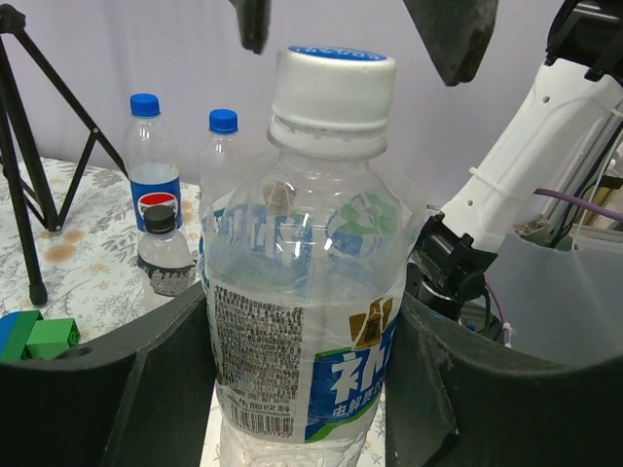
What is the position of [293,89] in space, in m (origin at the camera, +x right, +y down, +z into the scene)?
(-0.002, -0.033, 0.084)

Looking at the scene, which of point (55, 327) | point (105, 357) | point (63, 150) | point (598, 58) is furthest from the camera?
point (63, 150)

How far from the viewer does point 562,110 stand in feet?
1.141

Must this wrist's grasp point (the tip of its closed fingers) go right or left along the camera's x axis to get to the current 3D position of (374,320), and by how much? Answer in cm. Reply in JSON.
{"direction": "right", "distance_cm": 2.0}

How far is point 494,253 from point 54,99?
0.810 metres

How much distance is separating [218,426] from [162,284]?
0.512 ft

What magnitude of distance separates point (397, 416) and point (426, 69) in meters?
0.615

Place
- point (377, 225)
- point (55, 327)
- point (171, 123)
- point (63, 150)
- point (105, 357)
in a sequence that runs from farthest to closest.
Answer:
point (63, 150)
point (171, 123)
point (55, 327)
point (377, 225)
point (105, 357)

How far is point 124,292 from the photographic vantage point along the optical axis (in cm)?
50.0

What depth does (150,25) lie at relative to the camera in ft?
2.040

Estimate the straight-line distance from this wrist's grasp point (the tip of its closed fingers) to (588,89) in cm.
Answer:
34.8

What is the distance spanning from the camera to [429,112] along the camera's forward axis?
64.9 cm

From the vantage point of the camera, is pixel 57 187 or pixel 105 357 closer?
pixel 105 357

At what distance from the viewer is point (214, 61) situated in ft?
2.104

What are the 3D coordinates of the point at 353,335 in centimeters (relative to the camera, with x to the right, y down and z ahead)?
(1.3, 2.5, 9.7)

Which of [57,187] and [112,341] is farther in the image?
[57,187]

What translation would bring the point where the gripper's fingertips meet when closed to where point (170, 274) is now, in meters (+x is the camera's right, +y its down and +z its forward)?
(-0.140, 0.022, 0.255)

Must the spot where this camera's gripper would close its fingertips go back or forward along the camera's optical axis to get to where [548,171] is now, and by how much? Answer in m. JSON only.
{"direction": "forward", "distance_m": 0.231}

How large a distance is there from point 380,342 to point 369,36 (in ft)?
1.961

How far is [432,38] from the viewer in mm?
95

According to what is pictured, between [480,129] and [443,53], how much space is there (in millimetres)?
643

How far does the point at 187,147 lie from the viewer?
2.434 feet

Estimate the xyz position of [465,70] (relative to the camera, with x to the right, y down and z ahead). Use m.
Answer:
(0.036, -0.037, 0.083)

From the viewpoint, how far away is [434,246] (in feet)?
1.452

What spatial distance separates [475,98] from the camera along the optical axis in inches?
24.66

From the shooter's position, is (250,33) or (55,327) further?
(55,327)

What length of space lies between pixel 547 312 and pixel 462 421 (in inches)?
23.70
